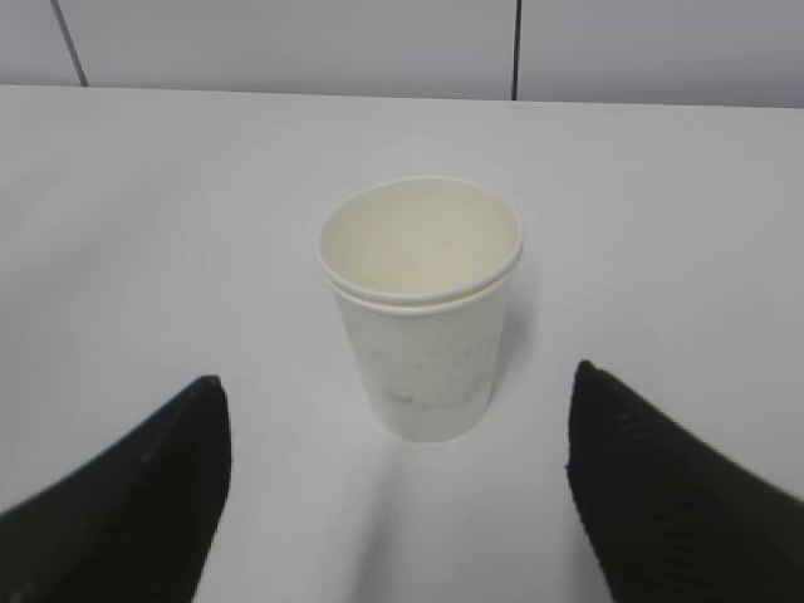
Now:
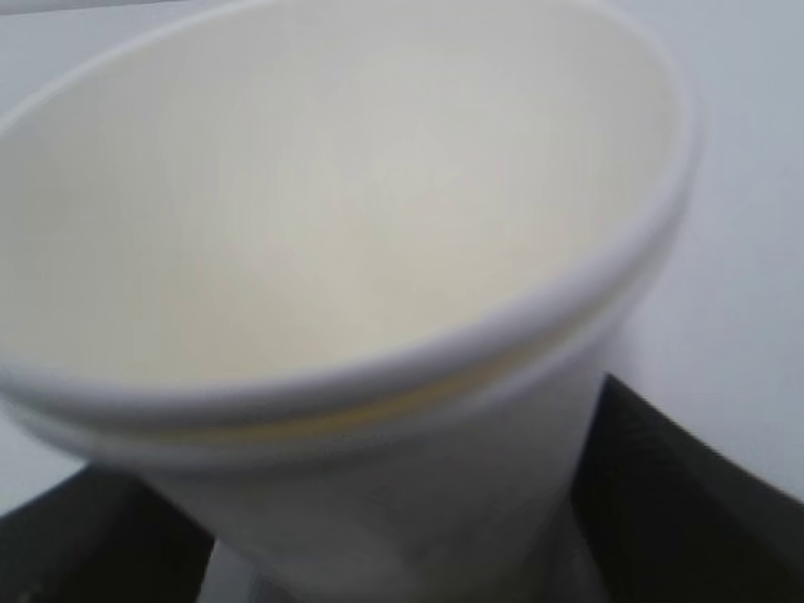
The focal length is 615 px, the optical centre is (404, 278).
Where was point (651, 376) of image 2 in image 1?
[546, 328]
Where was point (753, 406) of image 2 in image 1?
[587, 341]
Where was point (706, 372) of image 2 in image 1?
[570, 327]
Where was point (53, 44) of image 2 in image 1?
[191, 118]
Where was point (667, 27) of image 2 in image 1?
[589, 150]
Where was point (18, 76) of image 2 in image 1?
[173, 139]
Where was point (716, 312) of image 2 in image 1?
[581, 303]
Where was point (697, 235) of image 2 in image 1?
[580, 268]
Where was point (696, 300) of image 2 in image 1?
[573, 298]
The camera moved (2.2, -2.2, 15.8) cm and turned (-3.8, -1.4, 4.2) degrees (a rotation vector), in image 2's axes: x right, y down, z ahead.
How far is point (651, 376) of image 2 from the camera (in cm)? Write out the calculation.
Same point in image 1: (546, 328)
Lens distortion: small
Without the rotation = (546, 328) rotated by (3.8, 1.4, -4.2) degrees = (563, 276)
Disparity in y = 276 - 376 = -100 px
Pixels from centre = 276 - 278 = -2 px
Depth = (focal length * move down - pixels from centre * move ahead) / disparity = (615 * (-2.2) - (-2) * 15.8) / (-100) = (-1353 - (-31.6)) / (-100) = -1321.4 / (-100) = 13.2 cm
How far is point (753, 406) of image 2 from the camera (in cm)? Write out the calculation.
Same point in image 1: (587, 341)
Lens distortion: small
Without the rotation = (587, 341) rotated by (3.8, 1.4, -4.2) degrees = (605, 286)
Disparity in x = 605 - 753 = -148 px
Pixels from centre = 605 - 404 = 201 px
Depth = (focal length * move right - pixels from centre * move ahead) / disparity = (615 * 2.2 - 201 * 15.8) / (-148) = (1353 - 3175.8) / (-148) = -1822.8 / (-148) = 12.3 cm
